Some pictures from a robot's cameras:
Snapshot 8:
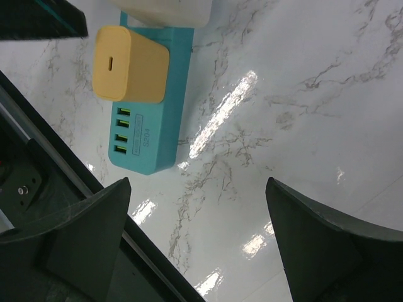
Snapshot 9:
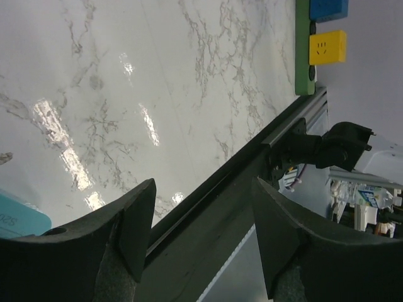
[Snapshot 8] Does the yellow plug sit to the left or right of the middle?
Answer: Left.
